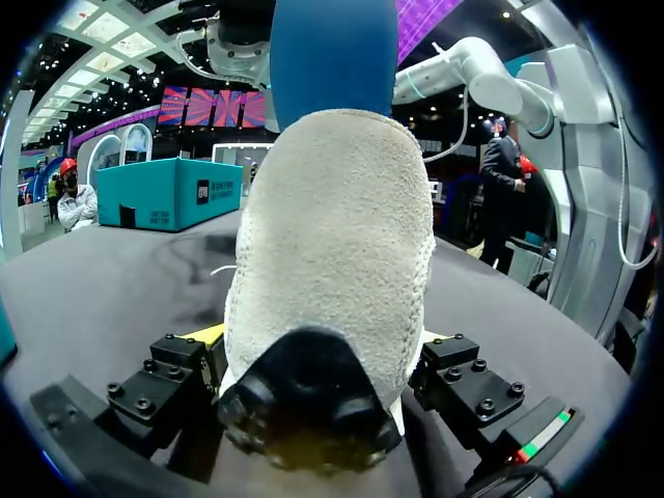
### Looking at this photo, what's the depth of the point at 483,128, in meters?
~3.283 meters.

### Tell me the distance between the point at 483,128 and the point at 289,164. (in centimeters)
~539.8 centimeters.

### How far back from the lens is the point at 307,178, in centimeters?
~6.7 centimeters.

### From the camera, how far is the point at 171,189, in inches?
~12.8 inches.

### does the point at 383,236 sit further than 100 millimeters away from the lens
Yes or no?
No.

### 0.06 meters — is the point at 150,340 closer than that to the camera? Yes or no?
No.

